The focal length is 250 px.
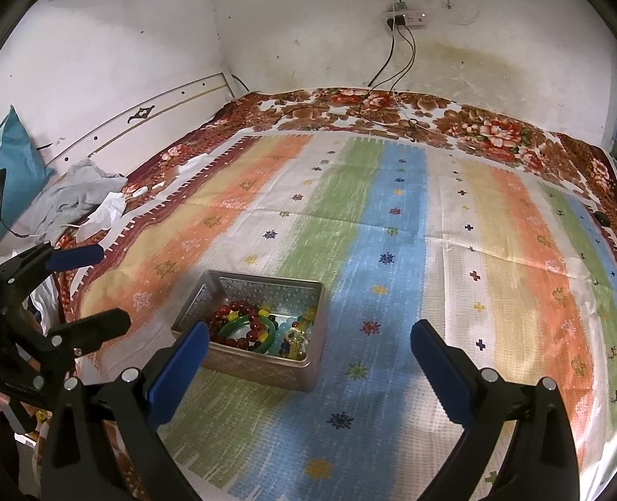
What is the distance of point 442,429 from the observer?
0.536 ft

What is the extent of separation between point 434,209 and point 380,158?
0.772ft

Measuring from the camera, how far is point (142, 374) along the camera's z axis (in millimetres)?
63

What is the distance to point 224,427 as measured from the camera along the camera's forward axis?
0.601 ft

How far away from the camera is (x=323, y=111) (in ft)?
2.957

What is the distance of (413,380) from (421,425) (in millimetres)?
51

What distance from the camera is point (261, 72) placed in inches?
42.74

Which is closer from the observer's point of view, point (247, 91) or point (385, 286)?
point (385, 286)

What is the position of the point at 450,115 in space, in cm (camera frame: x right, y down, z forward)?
(55.2, -52.9, 75.1)

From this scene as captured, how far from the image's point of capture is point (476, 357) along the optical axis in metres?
0.218

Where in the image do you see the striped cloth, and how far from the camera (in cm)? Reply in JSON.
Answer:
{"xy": [392, 243], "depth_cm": 37.5}

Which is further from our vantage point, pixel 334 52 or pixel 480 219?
pixel 334 52

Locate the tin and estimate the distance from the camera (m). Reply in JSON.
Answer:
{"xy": [251, 323], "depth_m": 0.280}

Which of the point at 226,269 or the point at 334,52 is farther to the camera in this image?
the point at 334,52

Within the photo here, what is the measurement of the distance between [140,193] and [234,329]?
0.563 meters

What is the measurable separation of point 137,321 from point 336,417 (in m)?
0.297

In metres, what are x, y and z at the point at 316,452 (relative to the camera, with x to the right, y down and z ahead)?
(0.006, 0.174, 0.163)

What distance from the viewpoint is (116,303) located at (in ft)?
1.024

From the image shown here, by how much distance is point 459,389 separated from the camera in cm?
6.2
